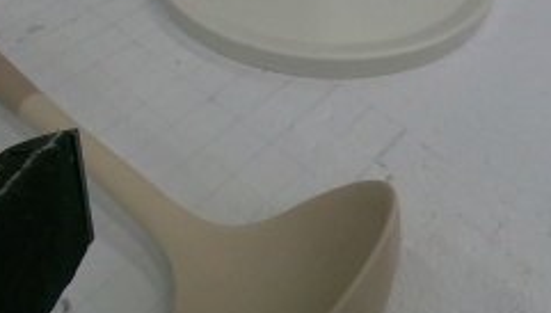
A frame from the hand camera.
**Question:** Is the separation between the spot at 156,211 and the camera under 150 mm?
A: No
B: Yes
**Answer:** A

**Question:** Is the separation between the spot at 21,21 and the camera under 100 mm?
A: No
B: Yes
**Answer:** A

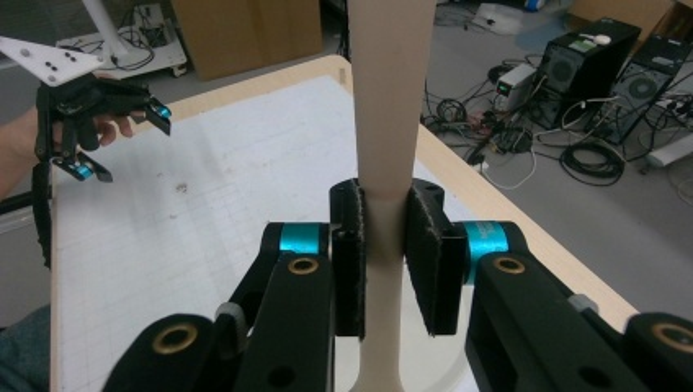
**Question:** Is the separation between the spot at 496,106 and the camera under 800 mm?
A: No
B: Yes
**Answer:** A

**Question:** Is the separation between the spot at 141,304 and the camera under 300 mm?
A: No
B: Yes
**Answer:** A

